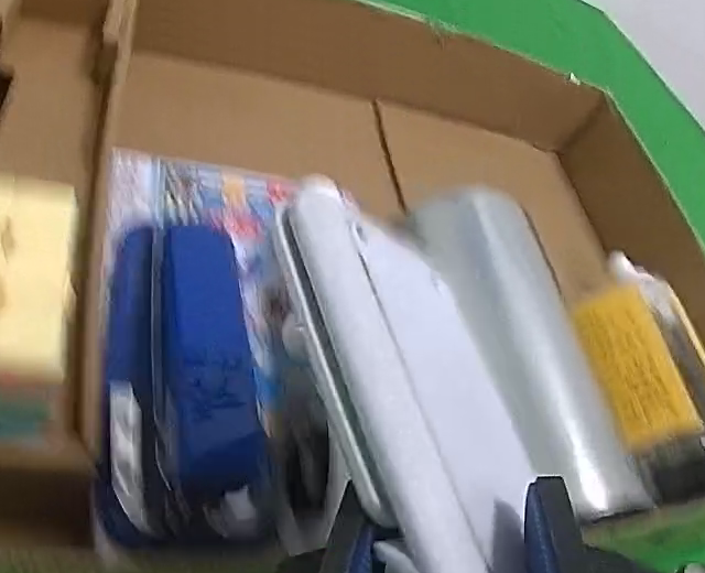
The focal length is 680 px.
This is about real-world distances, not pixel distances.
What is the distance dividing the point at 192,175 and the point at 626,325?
0.227 m

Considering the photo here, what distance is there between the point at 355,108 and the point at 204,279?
26.3cm

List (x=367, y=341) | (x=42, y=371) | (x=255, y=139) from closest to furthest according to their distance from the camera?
(x=367, y=341), (x=42, y=371), (x=255, y=139)

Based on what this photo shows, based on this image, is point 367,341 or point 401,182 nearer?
point 367,341

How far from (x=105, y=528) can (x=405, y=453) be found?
12.8cm

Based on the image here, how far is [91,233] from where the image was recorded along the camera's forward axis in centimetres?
23.8

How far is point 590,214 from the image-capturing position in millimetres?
506

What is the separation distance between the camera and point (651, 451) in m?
0.284

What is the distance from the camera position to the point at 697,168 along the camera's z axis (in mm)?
719

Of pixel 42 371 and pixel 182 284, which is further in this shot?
pixel 182 284

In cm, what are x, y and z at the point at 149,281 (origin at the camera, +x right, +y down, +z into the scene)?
(-8.0, -0.2, 25.6)

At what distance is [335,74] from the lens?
0.459 m

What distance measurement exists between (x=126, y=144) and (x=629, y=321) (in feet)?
0.929

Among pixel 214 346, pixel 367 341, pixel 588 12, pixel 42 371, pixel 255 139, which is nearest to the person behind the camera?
pixel 367 341

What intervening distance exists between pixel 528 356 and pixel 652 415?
0.078 metres

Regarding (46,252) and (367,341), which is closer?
(367,341)

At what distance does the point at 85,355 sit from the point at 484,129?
395 millimetres

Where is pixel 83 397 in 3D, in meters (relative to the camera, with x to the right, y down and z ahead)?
(-0.084, 0.033, 0.196)

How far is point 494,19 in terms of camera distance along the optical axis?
75.0cm

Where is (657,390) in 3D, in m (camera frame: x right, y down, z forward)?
(0.145, 0.050, 0.298)

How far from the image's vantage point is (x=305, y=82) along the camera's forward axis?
0.459 meters

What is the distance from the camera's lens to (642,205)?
0.466 m

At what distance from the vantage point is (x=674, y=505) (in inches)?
10.64
